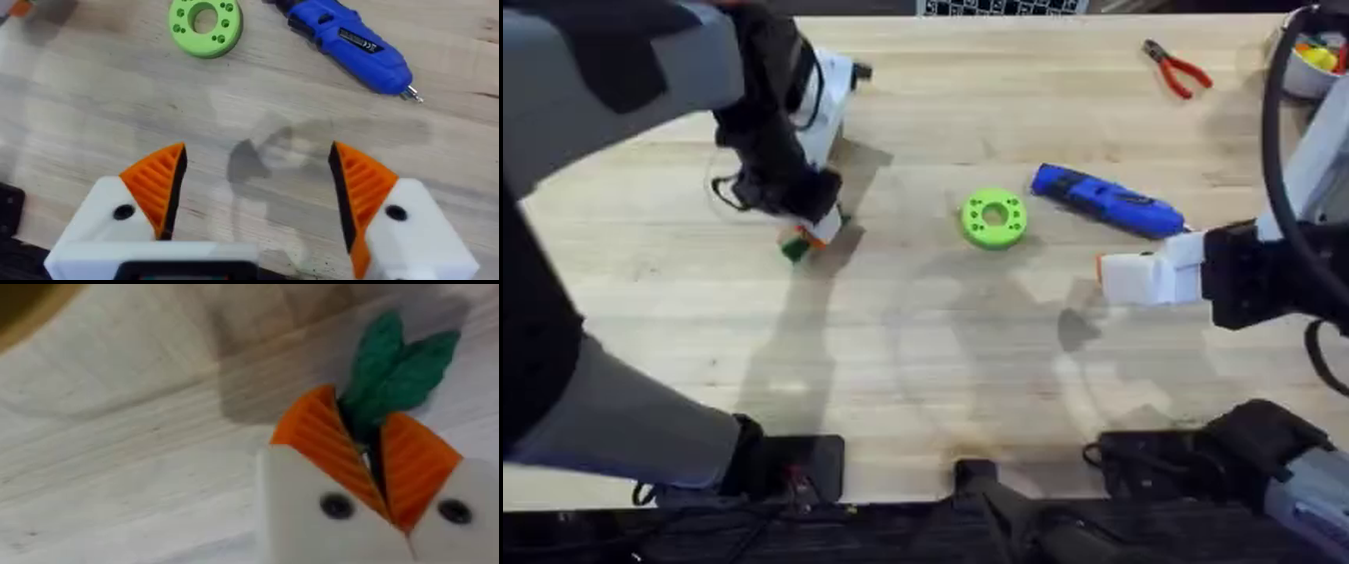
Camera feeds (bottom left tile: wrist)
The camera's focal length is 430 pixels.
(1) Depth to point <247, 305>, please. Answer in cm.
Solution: 18.8
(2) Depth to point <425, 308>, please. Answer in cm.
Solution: 19.1
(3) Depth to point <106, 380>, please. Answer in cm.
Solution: 20.9
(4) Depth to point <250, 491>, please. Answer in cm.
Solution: 25.8
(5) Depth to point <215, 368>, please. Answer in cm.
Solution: 20.7
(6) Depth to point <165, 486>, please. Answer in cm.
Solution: 25.3
